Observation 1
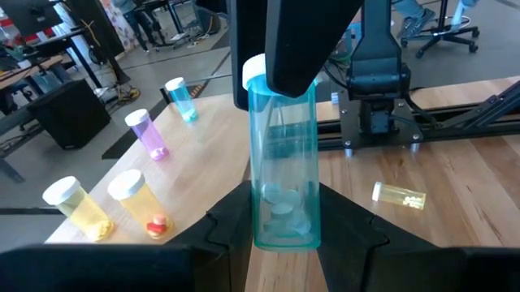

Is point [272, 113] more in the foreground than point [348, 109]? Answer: Yes
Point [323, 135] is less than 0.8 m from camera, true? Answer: Yes
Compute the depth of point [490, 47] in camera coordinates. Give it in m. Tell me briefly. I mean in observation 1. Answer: About 2.332 m from the camera.
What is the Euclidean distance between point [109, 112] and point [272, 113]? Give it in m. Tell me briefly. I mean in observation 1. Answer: About 3.985 m, straight-line.
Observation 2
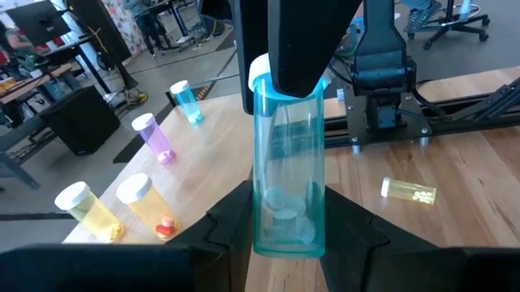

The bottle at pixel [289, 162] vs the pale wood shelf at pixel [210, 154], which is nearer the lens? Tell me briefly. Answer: The bottle, I think.
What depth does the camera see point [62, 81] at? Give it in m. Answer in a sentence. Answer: It's about 3.341 m away.
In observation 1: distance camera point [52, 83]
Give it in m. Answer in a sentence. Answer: It's about 3.230 m away.
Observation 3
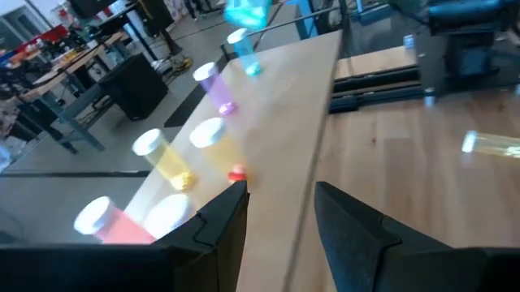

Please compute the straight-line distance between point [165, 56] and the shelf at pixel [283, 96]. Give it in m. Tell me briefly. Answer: ~4.456 m
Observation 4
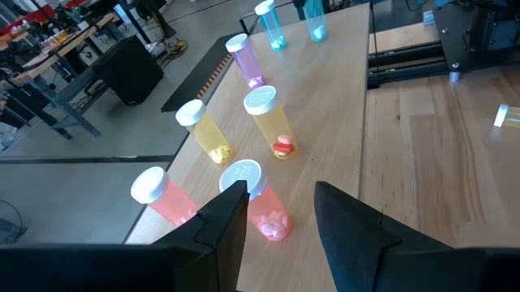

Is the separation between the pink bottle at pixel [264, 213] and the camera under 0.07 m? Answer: No
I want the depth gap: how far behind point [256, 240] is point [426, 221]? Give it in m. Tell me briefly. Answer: 0.100 m farther.
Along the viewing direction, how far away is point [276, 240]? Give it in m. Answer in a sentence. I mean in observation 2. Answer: That's 0.086 m.
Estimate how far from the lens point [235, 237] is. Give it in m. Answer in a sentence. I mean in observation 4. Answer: The depth is 0.076 m.
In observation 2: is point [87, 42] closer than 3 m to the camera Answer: No
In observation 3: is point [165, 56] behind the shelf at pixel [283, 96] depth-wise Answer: Yes
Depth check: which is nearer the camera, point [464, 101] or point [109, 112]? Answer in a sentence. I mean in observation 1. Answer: Point [464, 101] is closer to the camera.
